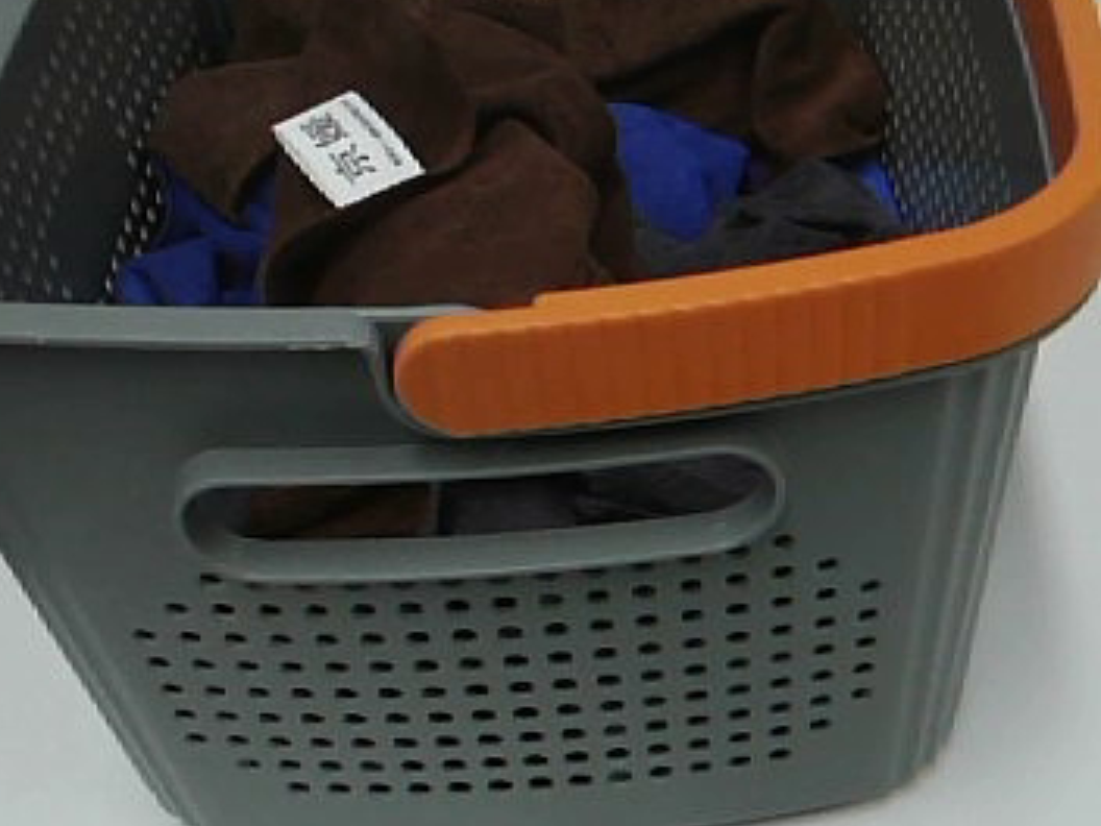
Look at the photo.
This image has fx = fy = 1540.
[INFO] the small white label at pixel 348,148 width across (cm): 2.8
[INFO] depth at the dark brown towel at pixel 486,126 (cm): 43.7
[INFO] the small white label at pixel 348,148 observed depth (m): 0.414
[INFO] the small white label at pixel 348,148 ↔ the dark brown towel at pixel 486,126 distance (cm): 4.3
